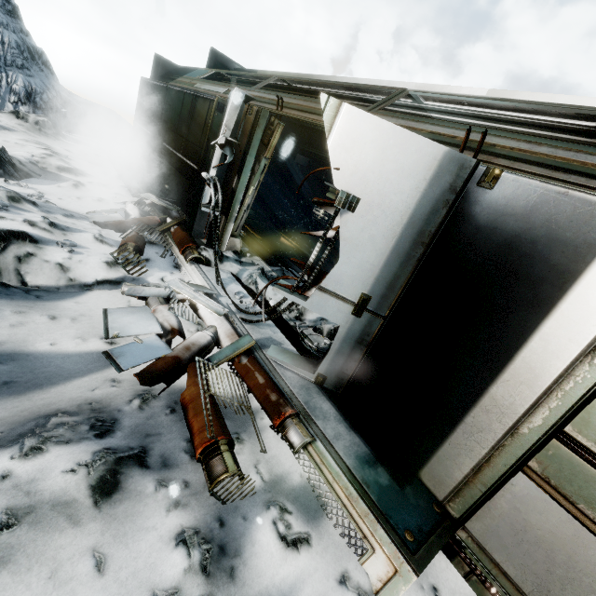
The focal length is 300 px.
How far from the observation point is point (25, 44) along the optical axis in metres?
11.6

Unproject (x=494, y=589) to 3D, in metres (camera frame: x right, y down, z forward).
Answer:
(1.48, 2.19, 2.24)

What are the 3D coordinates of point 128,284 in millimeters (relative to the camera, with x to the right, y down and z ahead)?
(-2261, -181, 3986)

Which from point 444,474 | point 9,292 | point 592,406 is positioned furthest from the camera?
point 9,292

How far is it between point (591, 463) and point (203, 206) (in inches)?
215

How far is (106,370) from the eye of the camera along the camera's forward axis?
117 inches

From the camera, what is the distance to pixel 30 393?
2.44 meters

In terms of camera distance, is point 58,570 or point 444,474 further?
point 444,474

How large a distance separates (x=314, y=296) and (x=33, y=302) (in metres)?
3.24

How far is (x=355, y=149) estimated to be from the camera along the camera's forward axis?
266 cm

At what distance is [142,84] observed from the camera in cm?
1055

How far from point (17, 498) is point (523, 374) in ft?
10.8

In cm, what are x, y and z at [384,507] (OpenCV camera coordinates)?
(70, 171, 243)

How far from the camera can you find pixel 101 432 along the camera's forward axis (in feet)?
6.82

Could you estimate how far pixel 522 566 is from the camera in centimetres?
212

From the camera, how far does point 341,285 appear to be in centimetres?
307

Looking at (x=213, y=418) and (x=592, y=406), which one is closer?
(x=592, y=406)

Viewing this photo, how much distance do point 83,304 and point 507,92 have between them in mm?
7262

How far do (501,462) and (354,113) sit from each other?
312 cm

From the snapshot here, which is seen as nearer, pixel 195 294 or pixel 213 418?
pixel 213 418

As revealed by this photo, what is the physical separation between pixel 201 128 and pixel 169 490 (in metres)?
6.93

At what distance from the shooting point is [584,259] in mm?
2061

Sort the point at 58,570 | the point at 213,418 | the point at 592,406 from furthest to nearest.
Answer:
the point at 213,418, the point at 592,406, the point at 58,570
